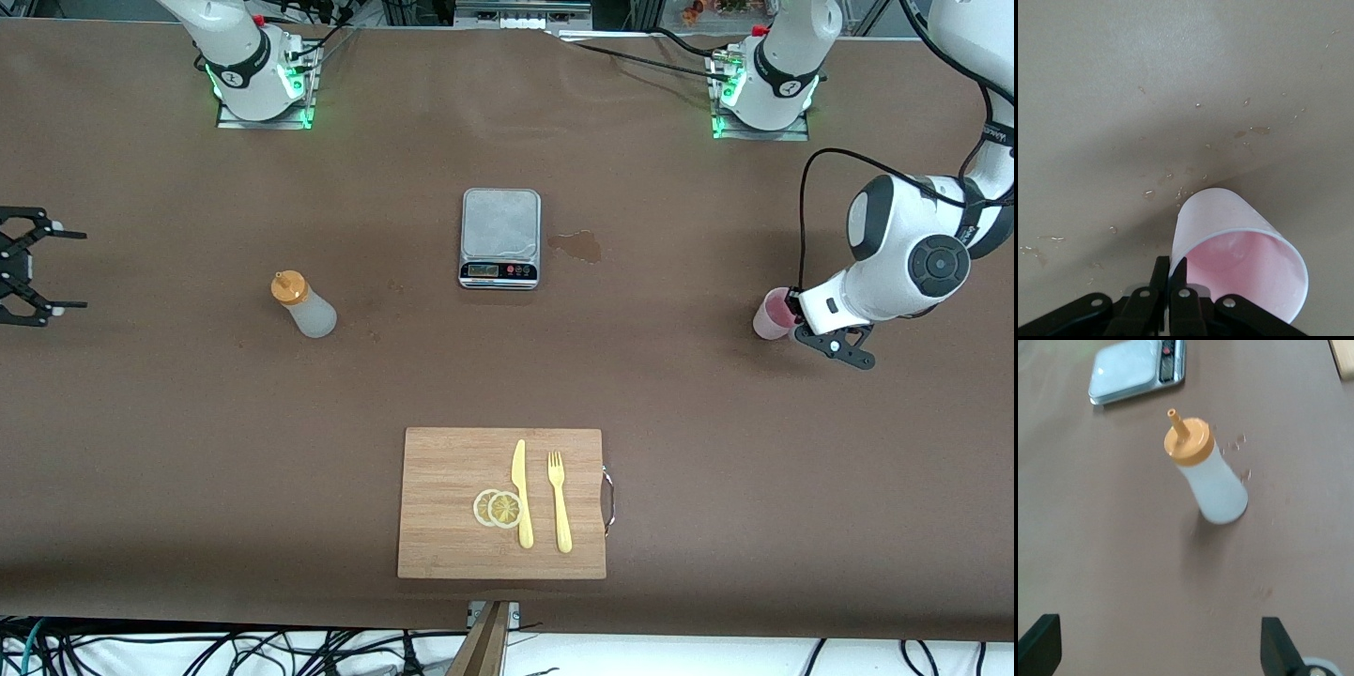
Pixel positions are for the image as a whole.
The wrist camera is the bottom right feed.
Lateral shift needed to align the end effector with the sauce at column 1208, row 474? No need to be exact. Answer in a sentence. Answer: The lateral offset of the sauce at column 1208, row 474 from the gripper fingertips is 4 centimetres to the right.
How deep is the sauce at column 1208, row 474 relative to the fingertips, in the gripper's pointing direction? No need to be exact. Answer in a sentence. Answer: Depth-wise, along the approach, the sauce at column 1208, row 474 lies in front of the fingers by 23 centimetres.
